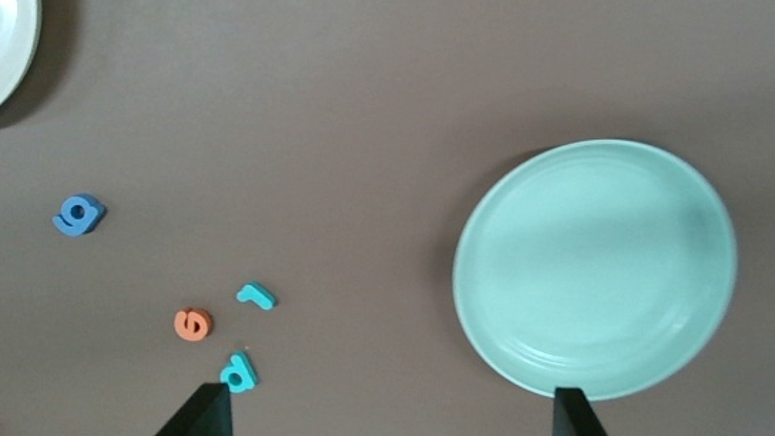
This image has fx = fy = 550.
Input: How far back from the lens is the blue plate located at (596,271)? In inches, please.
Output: 16.2
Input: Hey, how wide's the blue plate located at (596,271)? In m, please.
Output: 0.198
